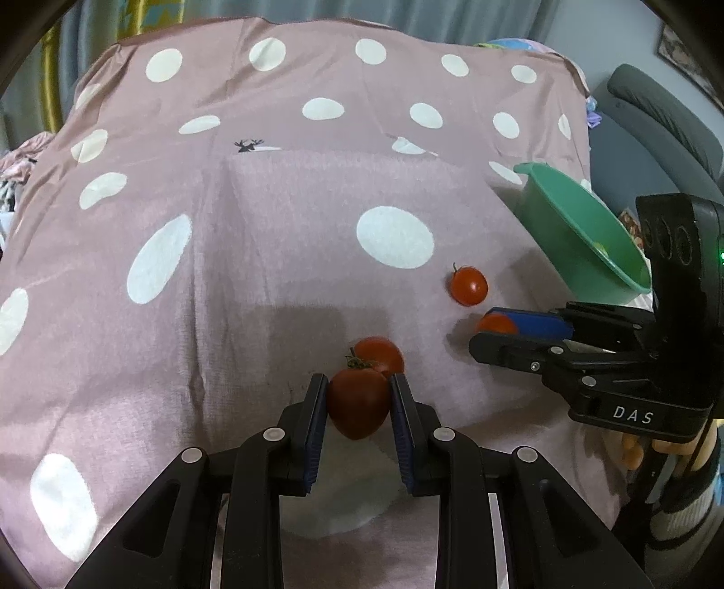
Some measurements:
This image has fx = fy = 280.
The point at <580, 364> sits 0.09 m from the camera.
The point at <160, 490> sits 0.05 m from the camera.
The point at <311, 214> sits 0.21 m from the camera.
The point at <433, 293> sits 0.20 m from the camera.
